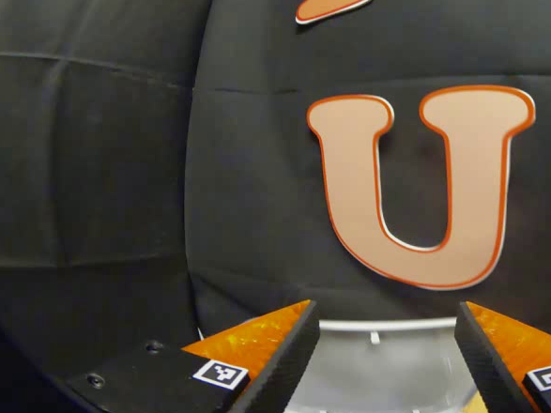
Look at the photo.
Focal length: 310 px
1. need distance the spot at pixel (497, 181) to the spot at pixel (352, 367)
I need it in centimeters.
28.8 cm
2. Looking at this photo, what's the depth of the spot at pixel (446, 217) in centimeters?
35.8 cm
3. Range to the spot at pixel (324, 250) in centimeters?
51.9 cm
